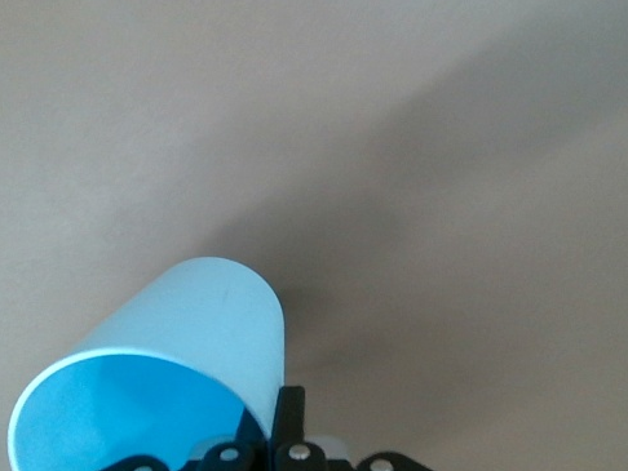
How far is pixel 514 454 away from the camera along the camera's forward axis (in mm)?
424

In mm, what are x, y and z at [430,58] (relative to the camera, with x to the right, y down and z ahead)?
(74, -112, 313)

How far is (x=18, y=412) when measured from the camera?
13.5 cm

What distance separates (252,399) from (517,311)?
0.964ft

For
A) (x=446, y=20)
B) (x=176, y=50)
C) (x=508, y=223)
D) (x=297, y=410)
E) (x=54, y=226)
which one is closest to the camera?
(x=297, y=410)

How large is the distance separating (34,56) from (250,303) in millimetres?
280

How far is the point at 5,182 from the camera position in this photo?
1.214 feet

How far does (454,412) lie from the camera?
415mm

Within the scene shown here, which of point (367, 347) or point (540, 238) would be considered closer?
point (540, 238)

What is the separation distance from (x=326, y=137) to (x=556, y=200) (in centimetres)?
16.2

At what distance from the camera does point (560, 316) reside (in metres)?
0.372

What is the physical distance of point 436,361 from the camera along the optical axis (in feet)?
1.305

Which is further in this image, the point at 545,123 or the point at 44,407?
the point at 545,123

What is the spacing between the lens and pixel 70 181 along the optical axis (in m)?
0.366

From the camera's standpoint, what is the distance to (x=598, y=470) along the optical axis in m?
0.420

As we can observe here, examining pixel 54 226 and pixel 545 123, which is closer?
pixel 545 123

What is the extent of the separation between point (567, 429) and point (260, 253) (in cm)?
28.9

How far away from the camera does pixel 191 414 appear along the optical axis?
19.5cm

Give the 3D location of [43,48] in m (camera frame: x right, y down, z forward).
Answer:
(-0.185, -0.128, 0.335)

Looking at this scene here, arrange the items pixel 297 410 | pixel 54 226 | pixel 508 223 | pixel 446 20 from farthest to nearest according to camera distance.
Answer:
1. pixel 54 226
2. pixel 508 223
3. pixel 446 20
4. pixel 297 410

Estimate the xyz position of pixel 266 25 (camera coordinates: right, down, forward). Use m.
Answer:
(-0.030, -0.134, 0.316)

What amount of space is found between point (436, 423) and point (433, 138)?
0.241m

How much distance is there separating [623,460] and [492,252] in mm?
223
